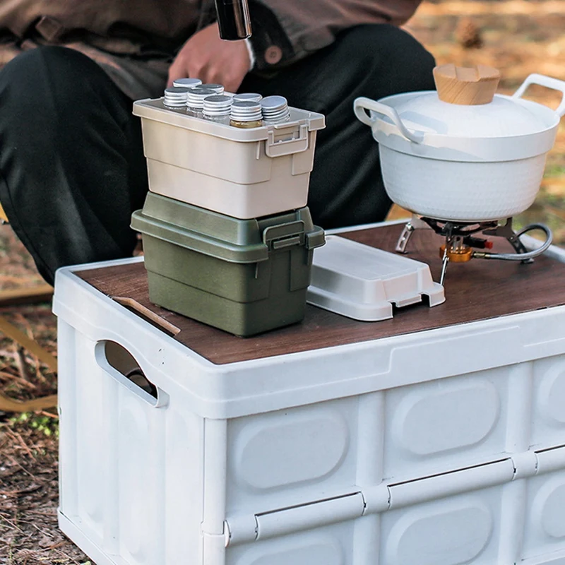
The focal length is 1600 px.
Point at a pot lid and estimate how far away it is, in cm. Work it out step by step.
Location: (468, 106)
Edges: (400, 104), (546, 123)
Size in the image = √((546 − 400)² + (123 − 104)²) = 147 px
True size ≈ 16.3 cm
Distance from the camera = focal length × true size / size in the image = 1600 × 16.3 / 147 = 177.4 cm
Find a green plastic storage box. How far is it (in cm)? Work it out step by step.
Location: (227, 264)
Edges: (131, 226), (309, 282)
Size in the image = √((309 − 131)² + (282 − 226)²) = 187 px
True size ≈ 19.2 cm
Distance from the camera = focal length × true size / size in the image = 1600 × 19.2 / 187 = 164.3 cm
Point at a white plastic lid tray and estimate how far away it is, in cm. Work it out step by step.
Location: (368, 280)
Edges: (311, 275), (443, 290)
Size in the image = √((443 − 311)² + (290 − 275)²) = 133 px
True size ≈ 14.2 cm
Distance from the camera = focal length × true size / size in the image = 1600 × 14.2 / 133 = 170.8 cm
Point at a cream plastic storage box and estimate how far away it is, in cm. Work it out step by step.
Location: (229, 161)
Edges: (143, 147), (310, 171)
Size in the image = √((310 − 143)² + (171 − 147)²) = 169 px
True size ≈ 17.1 cm
Distance from the camera = focal length × true size / size in the image = 1600 × 17.1 / 169 = 161.9 cm
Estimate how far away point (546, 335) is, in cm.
172.0
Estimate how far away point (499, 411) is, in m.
1.72
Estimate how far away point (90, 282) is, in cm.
179.7
